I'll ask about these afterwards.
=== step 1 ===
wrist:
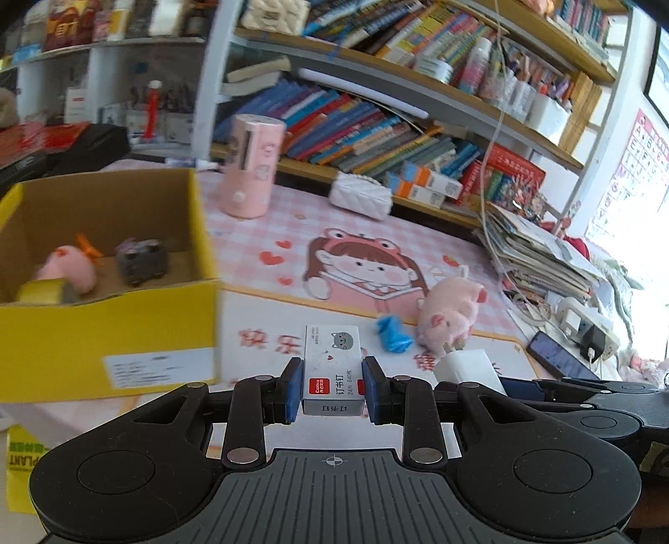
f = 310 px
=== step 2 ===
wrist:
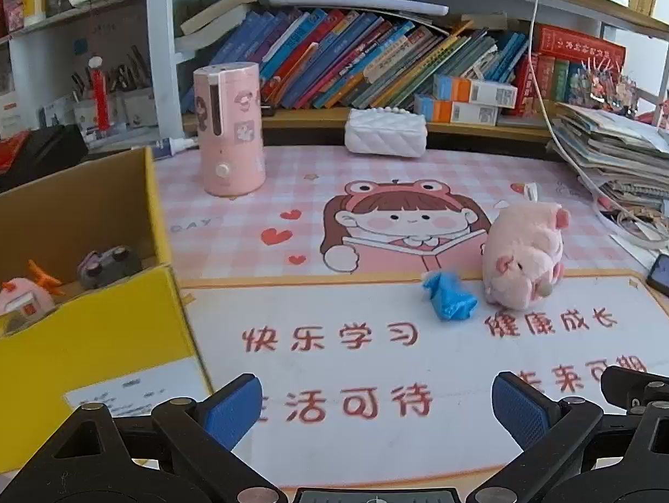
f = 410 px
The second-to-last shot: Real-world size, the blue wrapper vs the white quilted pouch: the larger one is the white quilted pouch.
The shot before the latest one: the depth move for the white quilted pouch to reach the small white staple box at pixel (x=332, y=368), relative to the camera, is closer
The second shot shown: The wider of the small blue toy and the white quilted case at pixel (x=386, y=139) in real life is the white quilted case.
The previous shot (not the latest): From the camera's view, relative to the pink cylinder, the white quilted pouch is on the right.
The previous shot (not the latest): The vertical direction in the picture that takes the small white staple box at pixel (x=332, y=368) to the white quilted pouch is up.
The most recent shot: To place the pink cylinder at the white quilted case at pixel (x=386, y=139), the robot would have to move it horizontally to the right in the image.
